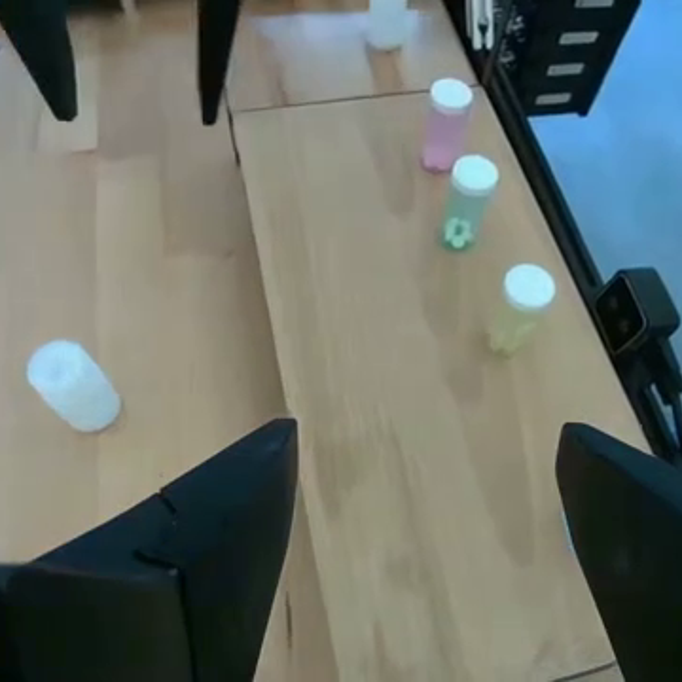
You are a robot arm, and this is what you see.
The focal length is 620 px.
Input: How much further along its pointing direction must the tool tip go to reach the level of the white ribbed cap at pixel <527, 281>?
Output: About 21.9 centimeters
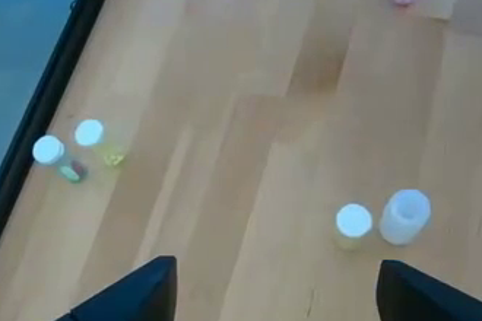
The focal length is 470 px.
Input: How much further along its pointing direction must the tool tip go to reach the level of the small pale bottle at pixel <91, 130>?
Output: About 33.1 centimeters
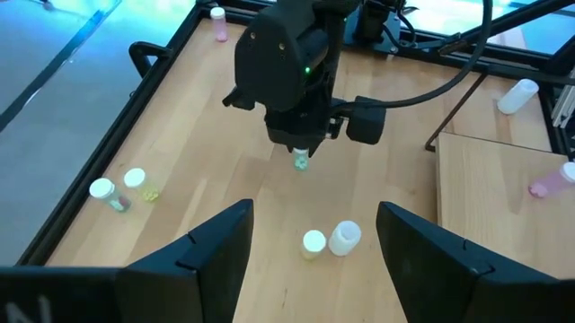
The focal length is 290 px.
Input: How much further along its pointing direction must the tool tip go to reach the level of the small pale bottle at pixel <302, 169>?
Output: About 32.9 centimeters
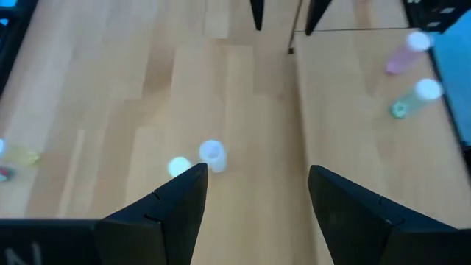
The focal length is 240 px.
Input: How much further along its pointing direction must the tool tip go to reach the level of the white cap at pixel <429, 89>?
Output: About 17.3 centimeters
